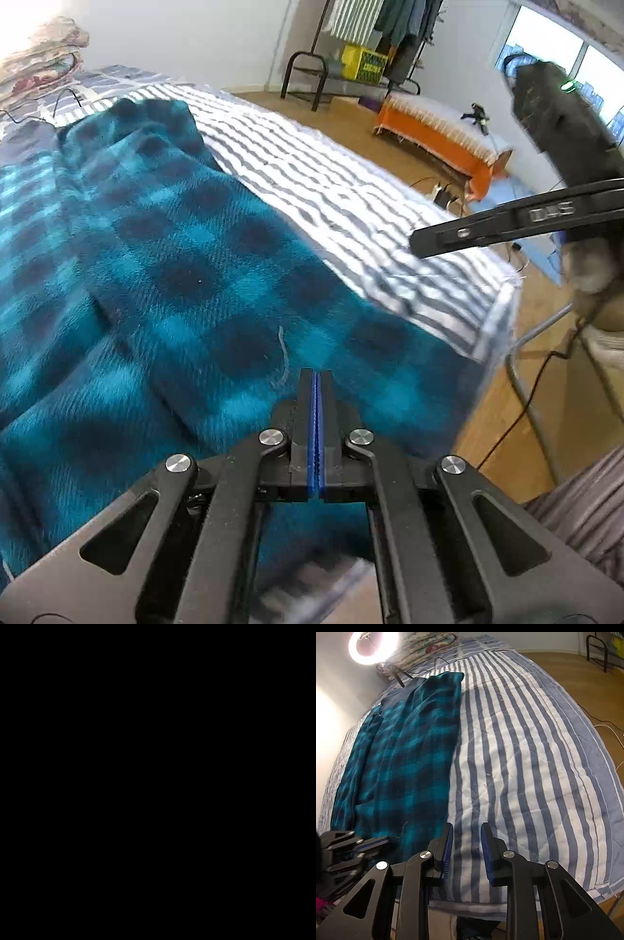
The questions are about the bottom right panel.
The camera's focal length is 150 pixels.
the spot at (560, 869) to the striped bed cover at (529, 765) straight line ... 6 in
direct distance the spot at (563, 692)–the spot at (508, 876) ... 14 in
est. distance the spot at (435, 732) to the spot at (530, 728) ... 7 in
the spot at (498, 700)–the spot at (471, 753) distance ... 6 in
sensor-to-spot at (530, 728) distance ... 9 in
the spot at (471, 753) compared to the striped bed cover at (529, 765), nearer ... The striped bed cover at (529, 765)
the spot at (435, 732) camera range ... 10 in
